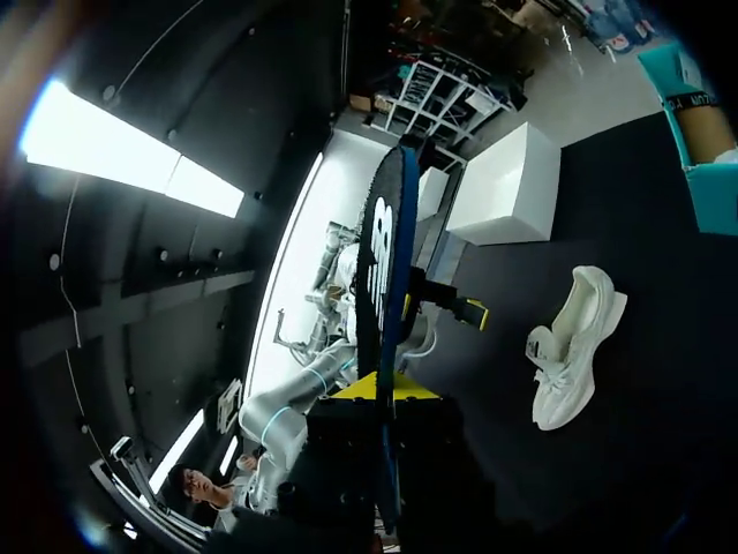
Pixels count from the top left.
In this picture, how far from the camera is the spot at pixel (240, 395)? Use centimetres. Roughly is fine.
Maybe 437 centimetres.

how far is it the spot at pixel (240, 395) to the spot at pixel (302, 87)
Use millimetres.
Around 6536 millimetres, point to point.

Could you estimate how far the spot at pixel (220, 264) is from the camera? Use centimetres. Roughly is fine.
About 361 centimetres.

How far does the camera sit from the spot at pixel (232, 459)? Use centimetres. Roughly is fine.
Close to 364 centimetres.

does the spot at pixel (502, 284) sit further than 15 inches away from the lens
yes

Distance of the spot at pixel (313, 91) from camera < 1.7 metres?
no

